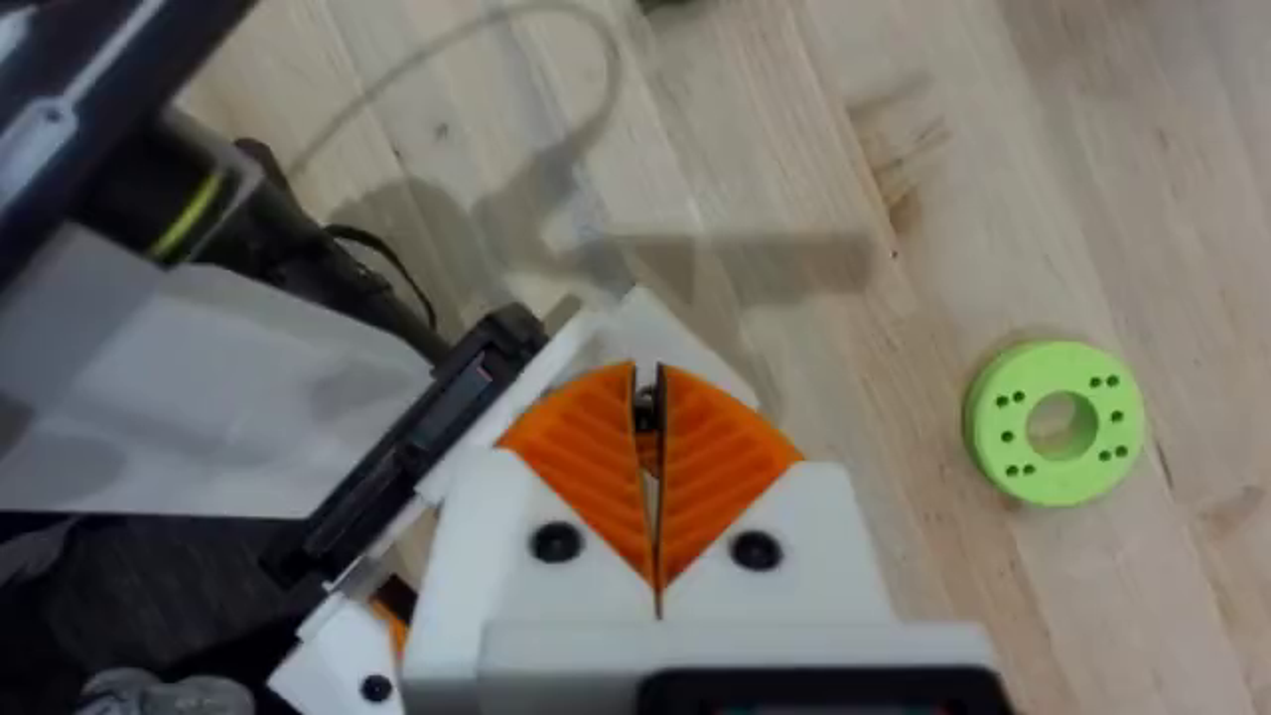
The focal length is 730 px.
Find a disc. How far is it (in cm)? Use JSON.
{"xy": [1053, 420], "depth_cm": 39.7}
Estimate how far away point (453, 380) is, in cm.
20.4
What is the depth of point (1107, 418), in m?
0.378
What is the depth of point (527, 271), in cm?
39.2
